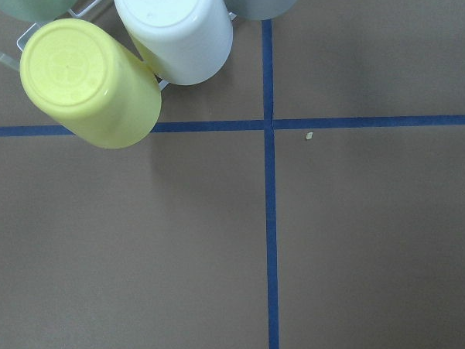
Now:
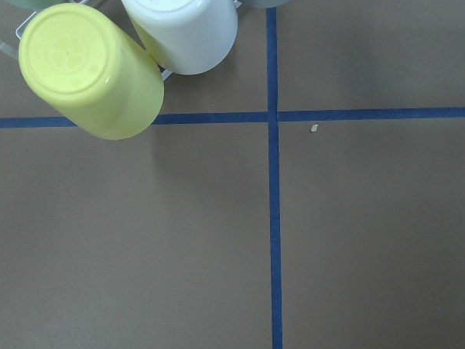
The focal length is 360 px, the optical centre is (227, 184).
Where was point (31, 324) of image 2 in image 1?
[30, 330]
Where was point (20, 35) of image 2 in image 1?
[21, 48]
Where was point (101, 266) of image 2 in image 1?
[100, 272]
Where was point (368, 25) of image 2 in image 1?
[361, 35]
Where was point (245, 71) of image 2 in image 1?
[241, 80]
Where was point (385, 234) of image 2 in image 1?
[380, 240]
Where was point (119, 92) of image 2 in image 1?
[117, 104]
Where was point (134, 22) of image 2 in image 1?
[131, 36]
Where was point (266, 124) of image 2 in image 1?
[262, 131]
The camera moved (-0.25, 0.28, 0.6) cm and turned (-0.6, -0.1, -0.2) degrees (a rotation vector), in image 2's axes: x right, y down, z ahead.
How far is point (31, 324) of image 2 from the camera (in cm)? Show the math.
Same point in image 1: (30, 330)
Lens distortion: small
Corrected for the turn = (30, 330) rotated by (0.6, 0.1, 0.2) degrees = (31, 325)
Disparity in y = 325 − 324 = 1 px, too small to triangulate
Depth ≈ 35.3 cm
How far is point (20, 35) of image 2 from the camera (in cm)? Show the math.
Same point in image 1: (21, 48)
Lens distortion: small
Corrected for the turn = (21, 48) rotated by (0.6, 0.1, 0.2) degrees = (21, 43)
Disparity in y = 43 − 35 = 8 px, too small to triangulate
Depth ≈ 34.6 cm
